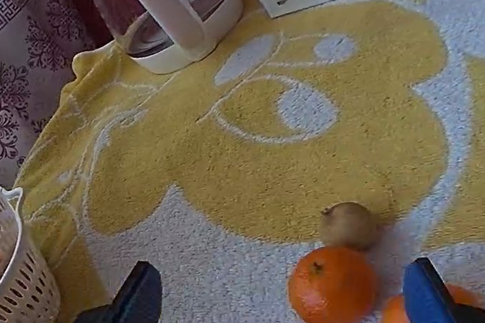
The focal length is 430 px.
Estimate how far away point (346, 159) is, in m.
0.265
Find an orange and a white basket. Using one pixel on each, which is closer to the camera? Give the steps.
Orange: at (330, 288), depth: about 18.1 cm
White basket: at (17, 313), depth: about 23.4 cm
Depths: 18.1 < 23.4
Closer to the camera: orange
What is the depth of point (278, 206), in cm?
26.6
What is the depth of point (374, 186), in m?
0.242
